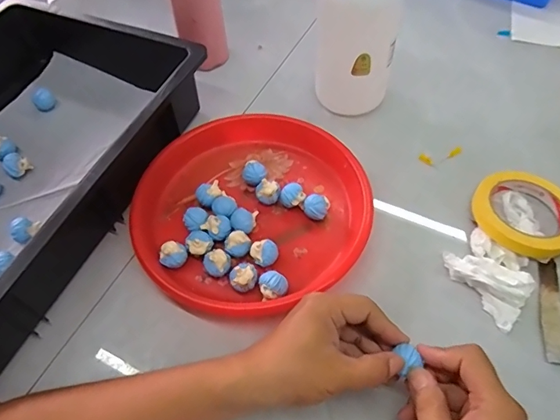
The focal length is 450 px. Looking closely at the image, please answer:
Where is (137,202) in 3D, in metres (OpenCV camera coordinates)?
(-0.156, -0.008, 0.487)

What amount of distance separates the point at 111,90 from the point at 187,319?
0.367 m

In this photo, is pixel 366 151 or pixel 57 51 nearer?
pixel 366 151

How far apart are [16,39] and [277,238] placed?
440 millimetres

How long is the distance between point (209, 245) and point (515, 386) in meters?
0.316

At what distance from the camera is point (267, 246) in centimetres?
45.6

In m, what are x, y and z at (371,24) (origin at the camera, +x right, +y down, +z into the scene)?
(0.100, -0.203, 0.491)

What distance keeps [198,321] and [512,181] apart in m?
0.378

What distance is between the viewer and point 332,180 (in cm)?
52.4

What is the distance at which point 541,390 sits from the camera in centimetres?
39.4

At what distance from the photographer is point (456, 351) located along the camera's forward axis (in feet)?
1.110

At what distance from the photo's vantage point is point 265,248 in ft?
1.490

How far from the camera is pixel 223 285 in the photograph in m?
0.460

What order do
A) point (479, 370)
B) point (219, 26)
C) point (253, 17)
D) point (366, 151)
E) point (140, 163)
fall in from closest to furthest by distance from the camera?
point (479, 370), point (140, 163), point (366, 151), point (219, 26), point (253, 17)

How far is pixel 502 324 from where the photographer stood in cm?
42.4

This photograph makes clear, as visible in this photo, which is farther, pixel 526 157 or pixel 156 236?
pixel 526 157

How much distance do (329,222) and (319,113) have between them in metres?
0.176

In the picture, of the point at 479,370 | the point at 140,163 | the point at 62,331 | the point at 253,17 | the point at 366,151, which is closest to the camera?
the point at 479,370

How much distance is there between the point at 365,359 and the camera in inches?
13.72

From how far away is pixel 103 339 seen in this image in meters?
0.439

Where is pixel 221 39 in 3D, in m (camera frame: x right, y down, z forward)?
(-0.083, -0.242, 0.633)

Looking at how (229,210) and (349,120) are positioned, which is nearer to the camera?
(229,210)

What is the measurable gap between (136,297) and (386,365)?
25.9 cm
